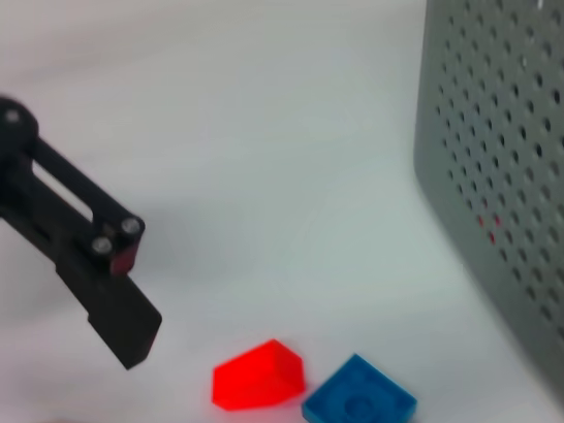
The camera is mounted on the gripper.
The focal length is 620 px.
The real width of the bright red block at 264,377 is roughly 0.023 meters.
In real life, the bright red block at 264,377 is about 0.038 meters long.
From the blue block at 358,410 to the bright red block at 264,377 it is 0.038 meters.
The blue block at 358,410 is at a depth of 0.239 meters.
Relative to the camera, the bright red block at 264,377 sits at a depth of 0.239 meters.
